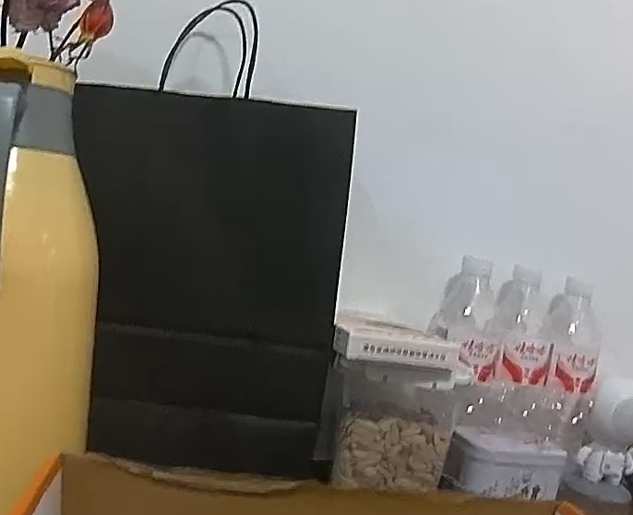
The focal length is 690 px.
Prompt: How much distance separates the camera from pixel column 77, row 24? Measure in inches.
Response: ~17.0 inches

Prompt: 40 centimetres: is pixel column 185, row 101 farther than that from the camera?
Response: yes

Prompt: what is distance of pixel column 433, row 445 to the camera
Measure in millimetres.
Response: ~573 millimetres

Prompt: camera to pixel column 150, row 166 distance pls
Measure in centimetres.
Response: ~55.2 centimetres

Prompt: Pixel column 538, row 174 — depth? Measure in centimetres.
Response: ~73.2 centimetres

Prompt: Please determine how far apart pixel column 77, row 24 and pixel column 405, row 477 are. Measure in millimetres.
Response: ~440 millimetres

